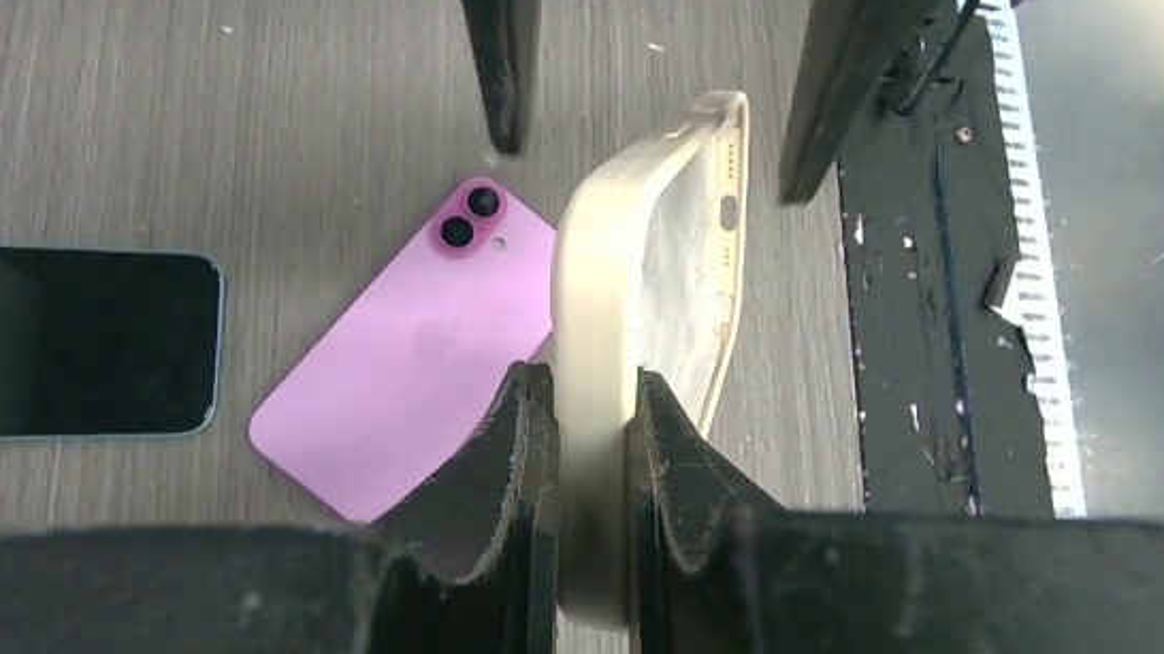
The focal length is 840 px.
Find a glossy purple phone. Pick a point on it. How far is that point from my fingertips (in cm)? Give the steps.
Where the fingertips would meet: pixel (592, 388), depth ≈ 14.9 cm
Glossy purple phone: pixel (399, 382), depth ≈ 33.4 cm
Ahead = object depth - fingertip depth = 33.4 - 14.9 = 18.5 cm
Right of the fingertips ≈ -8.1 cm
Down from the fingertips ≈ 2.0 cm
Distance = sqrt(ahead^2 + right^2 + down^2) = sqrt(18.5^2 + (-8.1)^2 + 2.0^2) = 20.3 cm
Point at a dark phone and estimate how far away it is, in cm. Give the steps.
Location: (52, 344)
Edges: (75, 250), (75, 435)
Span in the image = 435 - 250 = 185 px
Physical span ≈ 6.8 cm
Depth = focal length * physical span / span in the image = 840 * 6.8 / 185 = 30.9 cm
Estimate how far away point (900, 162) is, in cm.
43.8
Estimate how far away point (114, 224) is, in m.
0.32
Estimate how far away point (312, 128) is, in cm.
35.3
